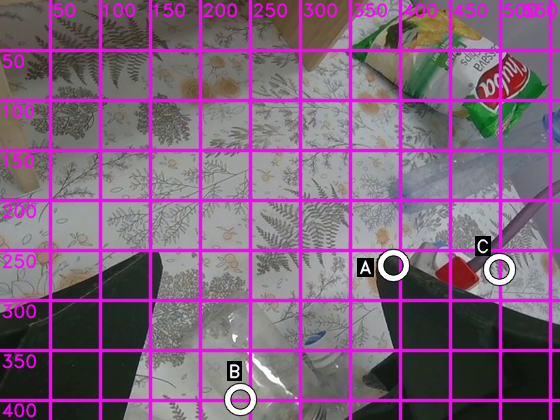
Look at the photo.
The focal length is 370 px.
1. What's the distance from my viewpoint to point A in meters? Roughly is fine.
Somewhere near 0.13 metres.
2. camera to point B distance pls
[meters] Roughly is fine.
It's about 0.31 metres away.
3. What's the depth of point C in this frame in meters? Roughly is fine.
0.56 metres.
